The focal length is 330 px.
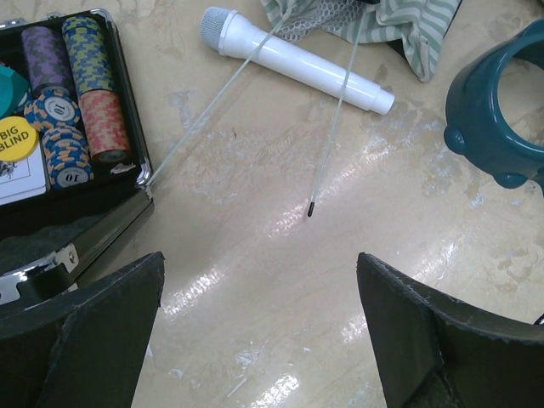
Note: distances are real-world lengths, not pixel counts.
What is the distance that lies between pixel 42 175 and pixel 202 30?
230 mm

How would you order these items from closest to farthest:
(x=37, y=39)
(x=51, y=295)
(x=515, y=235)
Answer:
(x=51, y=295)
(x=37, y=39)
(x=515, y=235)

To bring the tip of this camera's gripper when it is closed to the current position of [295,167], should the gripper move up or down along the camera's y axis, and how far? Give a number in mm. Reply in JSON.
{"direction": "up", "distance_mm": 69}

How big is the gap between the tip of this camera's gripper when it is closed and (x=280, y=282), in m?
0.220

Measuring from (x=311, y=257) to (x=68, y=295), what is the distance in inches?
11.37

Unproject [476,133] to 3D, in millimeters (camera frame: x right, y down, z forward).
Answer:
(220, -82, 363)

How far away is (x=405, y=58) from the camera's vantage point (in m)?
0.407

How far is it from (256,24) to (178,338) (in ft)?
1.240

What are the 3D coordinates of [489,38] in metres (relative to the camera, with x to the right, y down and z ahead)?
(0.270, -0.214, 0.417)

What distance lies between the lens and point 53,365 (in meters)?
0.075

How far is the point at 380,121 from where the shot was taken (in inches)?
15.52

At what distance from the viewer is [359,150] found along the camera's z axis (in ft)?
1.271

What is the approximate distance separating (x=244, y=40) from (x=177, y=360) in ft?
1.152

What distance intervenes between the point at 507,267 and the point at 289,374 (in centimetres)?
27.3

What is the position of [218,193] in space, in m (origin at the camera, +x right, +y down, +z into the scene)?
(-0.067, -0.015, 0.373)

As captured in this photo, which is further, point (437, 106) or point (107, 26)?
point (437, 106)

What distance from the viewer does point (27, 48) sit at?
343 mm

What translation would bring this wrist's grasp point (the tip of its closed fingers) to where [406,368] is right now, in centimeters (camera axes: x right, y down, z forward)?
(4.5, 2.2, -5.4)

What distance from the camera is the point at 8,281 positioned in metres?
0.132

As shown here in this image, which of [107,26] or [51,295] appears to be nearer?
[51,295]

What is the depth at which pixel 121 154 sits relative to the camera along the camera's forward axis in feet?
1.127

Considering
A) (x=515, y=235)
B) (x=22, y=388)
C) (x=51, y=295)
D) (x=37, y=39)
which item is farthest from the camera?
(x=515, y=235)

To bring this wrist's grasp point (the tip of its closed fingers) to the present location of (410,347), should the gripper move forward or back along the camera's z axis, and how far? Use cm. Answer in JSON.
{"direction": "back", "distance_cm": 5.7}

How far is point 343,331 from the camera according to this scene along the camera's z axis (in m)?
0.355

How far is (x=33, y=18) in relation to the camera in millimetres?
398

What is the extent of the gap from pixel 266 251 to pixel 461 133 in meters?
0.262

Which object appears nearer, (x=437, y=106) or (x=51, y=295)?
(x=51, y=295)
